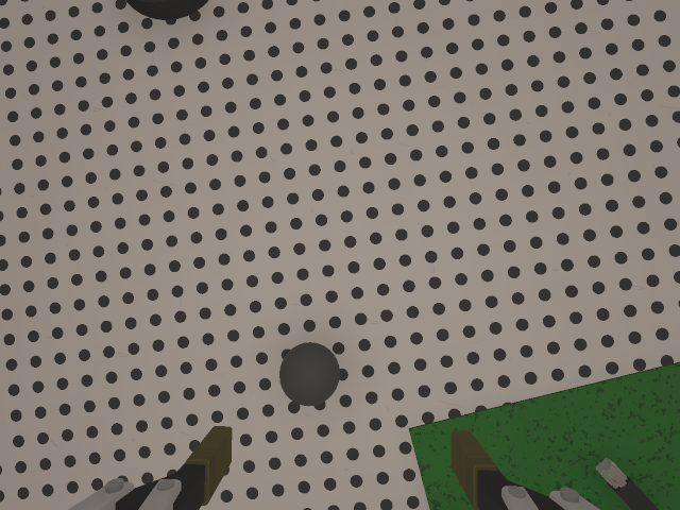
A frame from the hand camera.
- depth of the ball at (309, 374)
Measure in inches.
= 8.9
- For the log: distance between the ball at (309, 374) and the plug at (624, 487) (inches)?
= 9.2
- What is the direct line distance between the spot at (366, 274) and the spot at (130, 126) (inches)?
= 8.9
